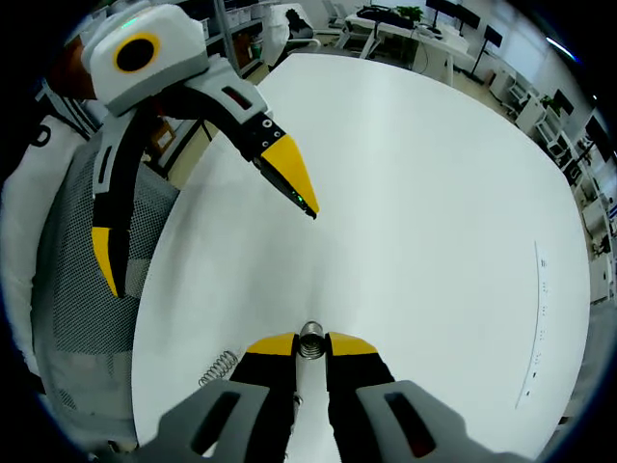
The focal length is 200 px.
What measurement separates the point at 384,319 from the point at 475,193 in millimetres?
232

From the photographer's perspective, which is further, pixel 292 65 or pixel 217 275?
pixel 292 65

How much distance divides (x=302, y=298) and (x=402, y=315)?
0.100 metres

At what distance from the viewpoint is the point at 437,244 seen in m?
0.200

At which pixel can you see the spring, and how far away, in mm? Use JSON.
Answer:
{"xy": [310, 340], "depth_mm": 110}

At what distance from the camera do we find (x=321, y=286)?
0.188m

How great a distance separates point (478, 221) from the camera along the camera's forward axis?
0.685ft

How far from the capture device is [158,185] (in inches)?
8.30

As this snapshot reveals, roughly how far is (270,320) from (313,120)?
279 millimetres

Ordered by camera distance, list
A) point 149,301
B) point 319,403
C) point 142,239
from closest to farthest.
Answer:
point 319,403
point 149,301
point 142,239

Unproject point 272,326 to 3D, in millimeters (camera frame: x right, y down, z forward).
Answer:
(-38, 82, 175)

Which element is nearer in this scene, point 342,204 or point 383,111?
point 342,204

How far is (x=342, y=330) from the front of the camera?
0.173 metres

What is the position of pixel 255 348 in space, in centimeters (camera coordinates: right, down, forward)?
(-2.6, 5.1, 8.2)

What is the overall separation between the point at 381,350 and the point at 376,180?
188 mm

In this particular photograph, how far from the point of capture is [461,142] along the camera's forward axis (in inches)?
10.42

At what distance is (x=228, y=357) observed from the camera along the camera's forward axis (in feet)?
0.533

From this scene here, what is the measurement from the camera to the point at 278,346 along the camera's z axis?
0.086 metres
